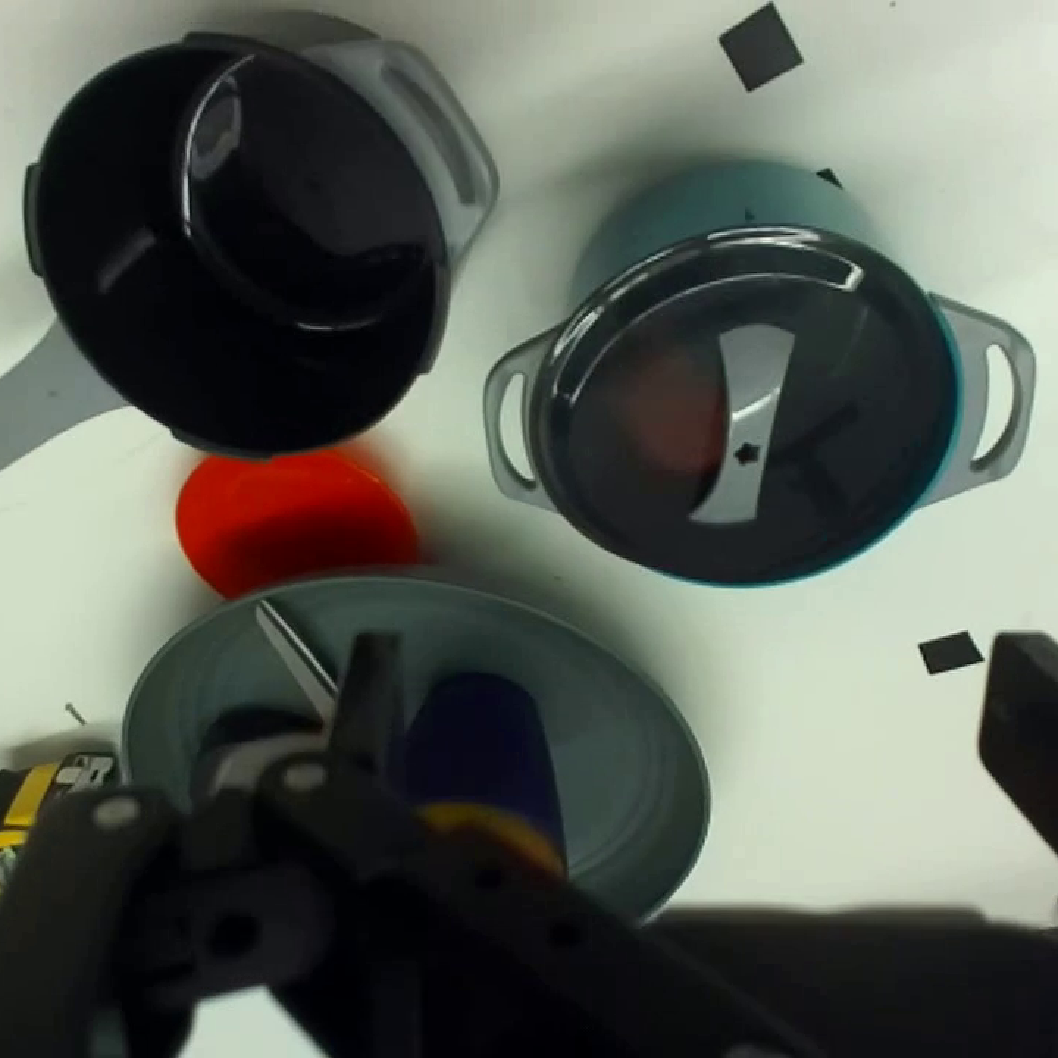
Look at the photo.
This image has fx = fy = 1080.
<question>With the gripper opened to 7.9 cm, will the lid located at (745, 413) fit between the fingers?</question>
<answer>No</answer>
